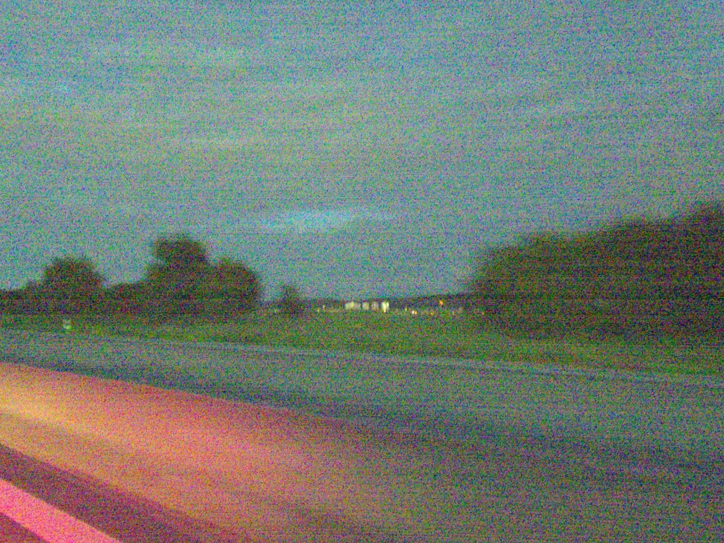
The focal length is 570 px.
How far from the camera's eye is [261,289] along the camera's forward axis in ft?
133

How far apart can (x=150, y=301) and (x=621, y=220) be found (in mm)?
33534

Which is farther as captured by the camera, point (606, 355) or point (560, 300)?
point (560, 300)

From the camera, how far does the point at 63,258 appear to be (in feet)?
189

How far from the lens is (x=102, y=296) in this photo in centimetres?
4944

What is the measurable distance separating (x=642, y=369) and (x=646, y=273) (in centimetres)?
609

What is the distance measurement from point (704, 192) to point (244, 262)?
28042 mm

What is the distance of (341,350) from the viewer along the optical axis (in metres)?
27.4

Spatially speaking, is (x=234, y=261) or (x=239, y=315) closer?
(x=239, y=315)

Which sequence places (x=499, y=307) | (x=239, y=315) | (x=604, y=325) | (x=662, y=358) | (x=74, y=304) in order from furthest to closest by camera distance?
(x=74, y=304), (x=239, y=315), (x=499, y=307), (x=604, y=325), (x=662, y=358)

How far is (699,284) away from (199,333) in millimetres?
26418

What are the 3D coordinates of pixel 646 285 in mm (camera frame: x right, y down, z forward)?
(11199, 579, 24249)

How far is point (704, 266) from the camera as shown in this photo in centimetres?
2262

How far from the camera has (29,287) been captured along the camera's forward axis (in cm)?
5965

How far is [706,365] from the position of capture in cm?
1944

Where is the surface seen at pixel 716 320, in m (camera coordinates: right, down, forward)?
(12.80, 1.77, 22.46)

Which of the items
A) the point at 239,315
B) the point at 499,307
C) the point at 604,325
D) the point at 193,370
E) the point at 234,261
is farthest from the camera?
the point at 234,261

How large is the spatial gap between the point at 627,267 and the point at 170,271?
3188 cm

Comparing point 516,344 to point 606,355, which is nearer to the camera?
point 606,355

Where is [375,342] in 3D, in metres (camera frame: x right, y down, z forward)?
(0.57, 3.28, 27.19)

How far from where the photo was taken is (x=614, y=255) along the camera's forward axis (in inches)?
1005

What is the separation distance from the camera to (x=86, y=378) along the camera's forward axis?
10.9m

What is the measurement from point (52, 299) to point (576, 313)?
5092 centimetres
